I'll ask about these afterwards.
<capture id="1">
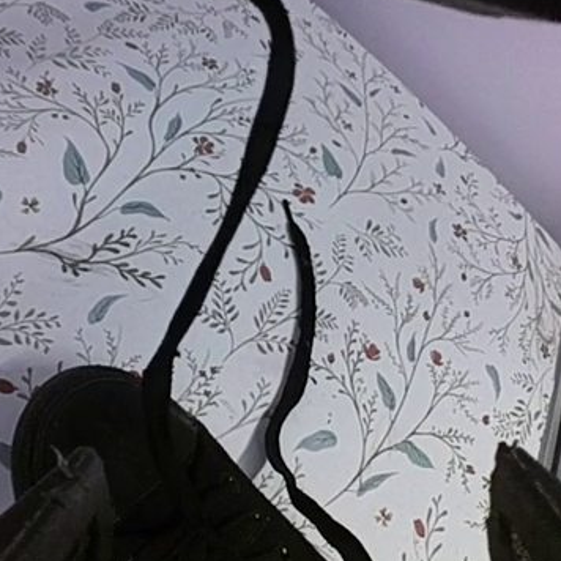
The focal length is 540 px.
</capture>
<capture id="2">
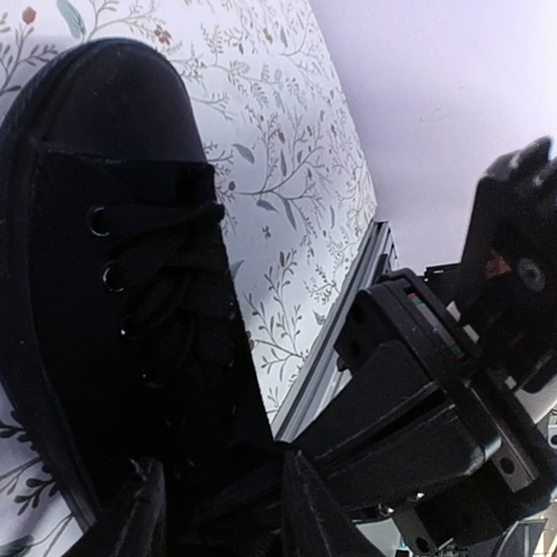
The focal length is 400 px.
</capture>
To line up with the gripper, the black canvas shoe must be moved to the right in this image.
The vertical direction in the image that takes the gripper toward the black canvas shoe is up.
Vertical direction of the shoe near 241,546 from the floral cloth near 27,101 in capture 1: down
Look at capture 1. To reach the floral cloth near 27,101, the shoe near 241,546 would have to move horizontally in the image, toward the left.
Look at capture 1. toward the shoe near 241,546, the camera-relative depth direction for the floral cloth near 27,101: closer
